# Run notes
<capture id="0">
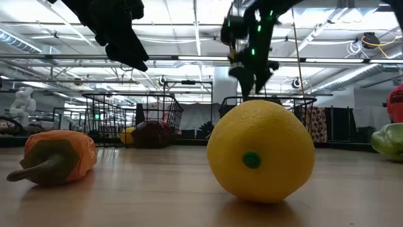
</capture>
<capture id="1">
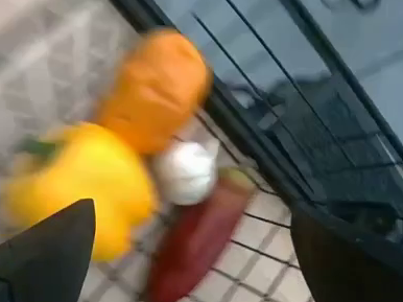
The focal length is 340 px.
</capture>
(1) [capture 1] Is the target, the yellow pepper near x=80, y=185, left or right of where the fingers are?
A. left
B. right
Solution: A
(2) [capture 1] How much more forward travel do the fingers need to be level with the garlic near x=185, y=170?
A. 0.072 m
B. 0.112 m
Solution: B
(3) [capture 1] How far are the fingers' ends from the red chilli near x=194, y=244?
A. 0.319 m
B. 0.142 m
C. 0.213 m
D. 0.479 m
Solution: B
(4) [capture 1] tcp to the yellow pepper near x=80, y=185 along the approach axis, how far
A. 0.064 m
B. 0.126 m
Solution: A
